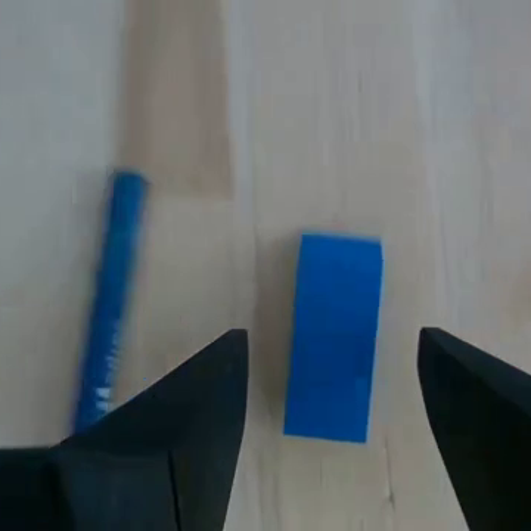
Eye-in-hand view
Query: If a gripper meant to grasp the leftmost of the blue eraser or the blue crayon in the image slipped onto the other one, which did it end up grasping?
Result: The blue eraser.
Query: Suppose the frame gets spun around a half turn. Would the blue eraser then be to the right or left of the blue crayon?
Result: Left.
